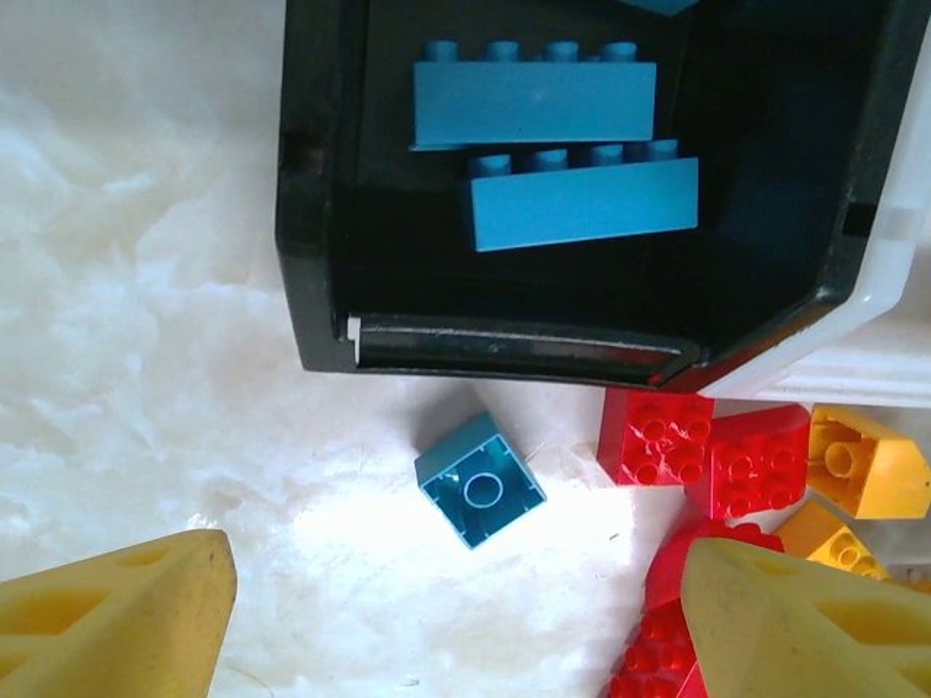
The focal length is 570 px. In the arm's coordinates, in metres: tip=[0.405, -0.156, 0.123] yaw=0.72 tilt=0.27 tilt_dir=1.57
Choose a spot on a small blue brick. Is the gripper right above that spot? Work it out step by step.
Small blue brick: at (480, 480)
Spot straight below the gripper: (403, 377)
Gap right in the picture ≈ 0.025 m
Gap up in the picture ≈ -0.032 m
Picture right, in the arm's axes = (cos(yaw), sin(yaw)) = (cos(0.72), sin(0.72)) = (0.752, 0.659)
Picture up, in the arm's axes = (-sin(yaw), cos(yaw)) = (-0.659, 0.752)
Move = gap right · picture right + gap up · picture up = 0.025 · (0.752, 0.659) + (-0.032) · (-0.659, 0.752) = (0.040, -0.008) m
New position = tip + move = (0.405, -0.156) + (0.040, -0.008) = (0.445, -0.164) m
Distance to move = √(0.040² + (-0.008)²) = 0.041 m
Lined up (within 0.02 m)? 0.041 ≥ 0.02, so no
